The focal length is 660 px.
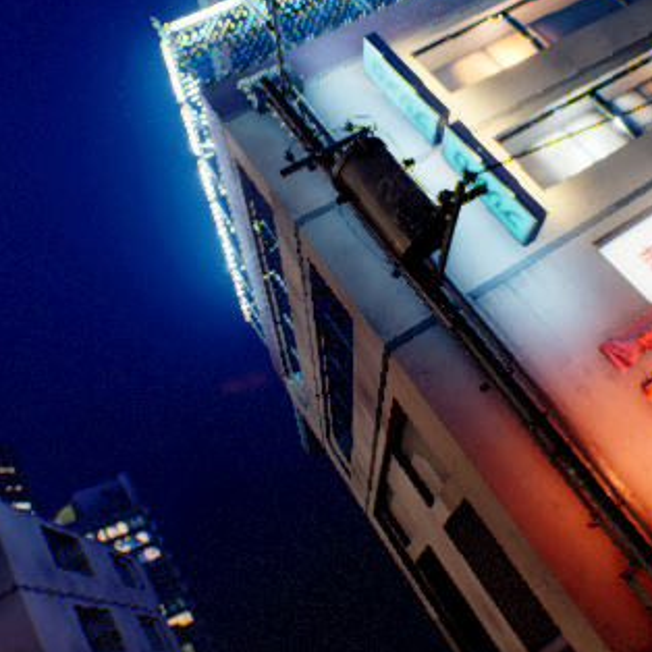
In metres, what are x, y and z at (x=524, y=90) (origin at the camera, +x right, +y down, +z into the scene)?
(4.28, -5.09, 13.64)

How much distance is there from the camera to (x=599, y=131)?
14416mm

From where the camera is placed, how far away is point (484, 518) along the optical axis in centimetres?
1144

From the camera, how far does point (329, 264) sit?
12.0m

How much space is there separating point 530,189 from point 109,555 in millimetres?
25598

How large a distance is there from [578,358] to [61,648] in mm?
17048

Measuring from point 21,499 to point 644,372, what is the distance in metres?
77.4

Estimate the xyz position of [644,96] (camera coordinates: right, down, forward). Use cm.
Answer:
(753, -543, 1481)

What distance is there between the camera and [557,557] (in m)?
9.85

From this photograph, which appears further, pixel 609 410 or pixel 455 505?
pixel 455 505

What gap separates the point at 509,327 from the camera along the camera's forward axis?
11.4m

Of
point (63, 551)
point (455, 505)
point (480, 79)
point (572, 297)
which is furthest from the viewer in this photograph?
point (63, 551)

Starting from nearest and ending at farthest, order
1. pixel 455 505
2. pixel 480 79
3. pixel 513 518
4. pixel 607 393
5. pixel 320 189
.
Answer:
pixel 513 518, pixel 607 393, pixel 320 189, pixel 455 505, pixel 480 79

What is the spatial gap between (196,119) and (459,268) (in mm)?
8495

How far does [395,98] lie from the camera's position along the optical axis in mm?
13293

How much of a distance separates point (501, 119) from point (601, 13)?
5729 mm

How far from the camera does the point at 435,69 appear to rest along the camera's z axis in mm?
15321

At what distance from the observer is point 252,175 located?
531 inches

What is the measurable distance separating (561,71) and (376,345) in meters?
7.54

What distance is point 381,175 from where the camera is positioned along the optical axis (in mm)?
8336

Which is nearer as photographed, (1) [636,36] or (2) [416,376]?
(2) [416,376]

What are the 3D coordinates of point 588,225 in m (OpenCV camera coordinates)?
(5.00, -1.94, 12.18)

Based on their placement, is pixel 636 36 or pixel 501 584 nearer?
pixel 636 36
